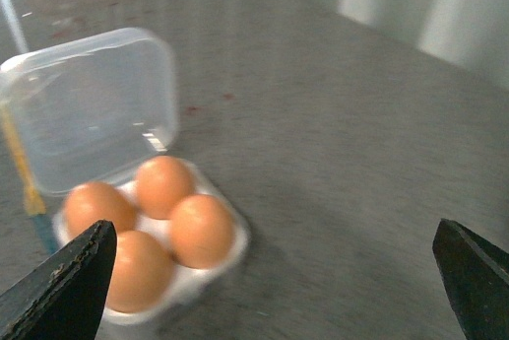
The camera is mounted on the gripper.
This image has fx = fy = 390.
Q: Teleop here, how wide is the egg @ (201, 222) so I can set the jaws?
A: 39mm
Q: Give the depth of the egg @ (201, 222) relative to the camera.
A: 227mm
